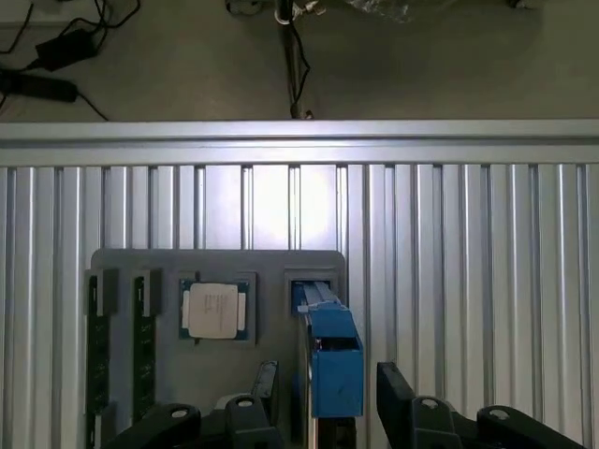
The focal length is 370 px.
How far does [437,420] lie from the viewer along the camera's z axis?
9.8 centimetres

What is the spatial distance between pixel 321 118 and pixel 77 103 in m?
0.773

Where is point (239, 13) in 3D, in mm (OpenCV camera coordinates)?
(-191, -688, 1167)

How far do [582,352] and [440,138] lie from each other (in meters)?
0.211

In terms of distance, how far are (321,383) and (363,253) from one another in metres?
0.171

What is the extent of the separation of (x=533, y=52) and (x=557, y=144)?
109.7 centimetres

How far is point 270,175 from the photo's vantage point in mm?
307

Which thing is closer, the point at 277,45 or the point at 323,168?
the point at 323,168

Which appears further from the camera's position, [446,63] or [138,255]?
[446,63]

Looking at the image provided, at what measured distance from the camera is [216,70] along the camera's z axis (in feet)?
3.802

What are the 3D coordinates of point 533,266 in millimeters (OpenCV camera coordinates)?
(195, 31, 303)

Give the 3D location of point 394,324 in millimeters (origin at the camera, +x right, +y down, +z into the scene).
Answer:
(78, 78, 301)

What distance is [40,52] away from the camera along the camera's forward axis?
3.755ft

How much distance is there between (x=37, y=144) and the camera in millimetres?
310

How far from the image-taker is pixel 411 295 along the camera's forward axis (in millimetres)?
302

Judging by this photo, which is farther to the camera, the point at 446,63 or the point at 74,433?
the point at 446,63

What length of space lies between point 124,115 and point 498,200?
1.163 metres

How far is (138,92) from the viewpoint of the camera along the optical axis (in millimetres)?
1157

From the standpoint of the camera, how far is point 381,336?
0.987 ft

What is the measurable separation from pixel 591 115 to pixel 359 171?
1.238m

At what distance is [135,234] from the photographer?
30.5cm
